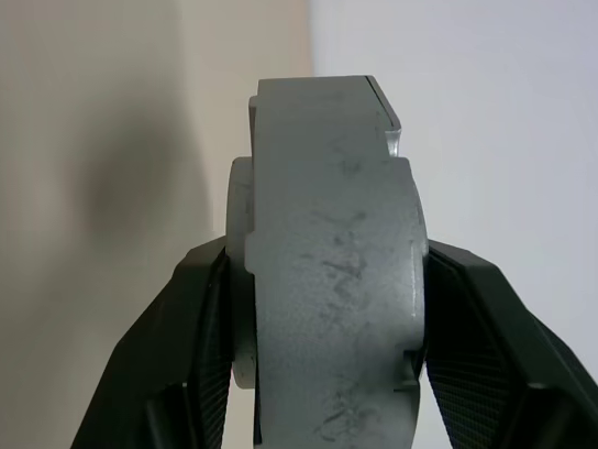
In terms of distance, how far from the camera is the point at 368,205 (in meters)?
0.08

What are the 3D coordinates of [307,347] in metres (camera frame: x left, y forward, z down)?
(-0.001, 0.072, 0.020)

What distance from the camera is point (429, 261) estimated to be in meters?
0.08

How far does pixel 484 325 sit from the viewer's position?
6.5 centimetres

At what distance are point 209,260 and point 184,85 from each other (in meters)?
0.13

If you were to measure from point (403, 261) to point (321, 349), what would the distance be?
0.02 m

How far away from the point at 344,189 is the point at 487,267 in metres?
0.03

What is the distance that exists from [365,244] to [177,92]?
140mm

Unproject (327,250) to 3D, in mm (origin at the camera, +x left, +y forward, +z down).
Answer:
(-5, 73, 4)

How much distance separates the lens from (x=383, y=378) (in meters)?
0.07

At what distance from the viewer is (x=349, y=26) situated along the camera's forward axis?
45.1 cm

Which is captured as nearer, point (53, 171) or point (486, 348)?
point (486, 348)

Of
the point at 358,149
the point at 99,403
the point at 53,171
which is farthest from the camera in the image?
the point at 53,171

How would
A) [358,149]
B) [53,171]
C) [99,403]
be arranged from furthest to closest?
[53,171]
[358,149]
[99,403]

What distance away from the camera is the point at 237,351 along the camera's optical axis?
0.08 m

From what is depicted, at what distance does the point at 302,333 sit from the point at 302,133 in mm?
38

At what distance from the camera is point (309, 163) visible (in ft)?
0.26

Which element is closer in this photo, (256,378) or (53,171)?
(256,378)

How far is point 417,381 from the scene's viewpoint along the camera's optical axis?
0.247 ft

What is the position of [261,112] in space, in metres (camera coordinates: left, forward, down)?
(0.008, 0.089, -0.023)

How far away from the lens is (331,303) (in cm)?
7.1

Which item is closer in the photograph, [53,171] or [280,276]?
[280,276]
